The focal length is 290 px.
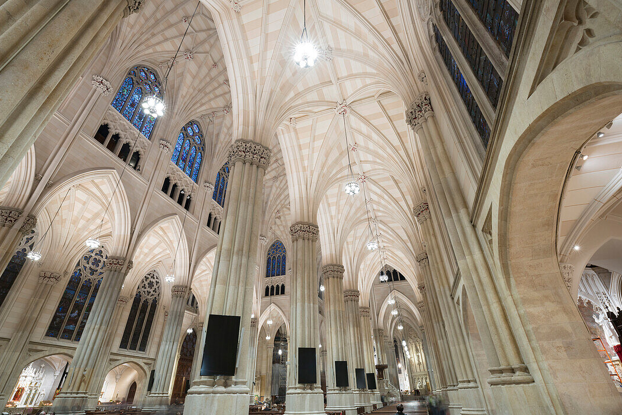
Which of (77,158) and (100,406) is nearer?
(77,158)

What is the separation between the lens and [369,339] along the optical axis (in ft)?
72.5

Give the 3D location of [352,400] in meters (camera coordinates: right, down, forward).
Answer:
(1.99, 9.28, 14.13)

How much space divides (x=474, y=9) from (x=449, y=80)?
2.05 metres

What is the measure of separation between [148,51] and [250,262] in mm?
14365

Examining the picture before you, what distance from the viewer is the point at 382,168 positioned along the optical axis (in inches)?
639

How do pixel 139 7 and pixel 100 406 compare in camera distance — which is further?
pixel 100 406

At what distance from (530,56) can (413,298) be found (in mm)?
32842

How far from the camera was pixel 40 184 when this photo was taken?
442 inches

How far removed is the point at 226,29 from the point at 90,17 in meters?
6.67

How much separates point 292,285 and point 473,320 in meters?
6.50

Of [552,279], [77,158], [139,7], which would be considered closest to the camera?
[552,279]

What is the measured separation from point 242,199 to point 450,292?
7.72 meters

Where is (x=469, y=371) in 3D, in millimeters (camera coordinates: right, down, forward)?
(4645, 4813, 8611)

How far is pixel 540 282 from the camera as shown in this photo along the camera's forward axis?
14.6 ft

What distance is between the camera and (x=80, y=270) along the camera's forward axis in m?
19.8

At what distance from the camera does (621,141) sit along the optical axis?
614 centimetres

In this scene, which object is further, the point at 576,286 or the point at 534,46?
the point at 576,286

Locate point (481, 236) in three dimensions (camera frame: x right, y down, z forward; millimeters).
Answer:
(3191, 549, 5480)

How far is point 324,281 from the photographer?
54.3ft

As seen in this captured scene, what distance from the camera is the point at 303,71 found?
446 inches

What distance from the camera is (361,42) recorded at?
33.9 feet

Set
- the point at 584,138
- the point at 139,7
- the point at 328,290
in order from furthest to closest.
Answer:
the point at 328,290, the point at 139,7, the point at 584,138
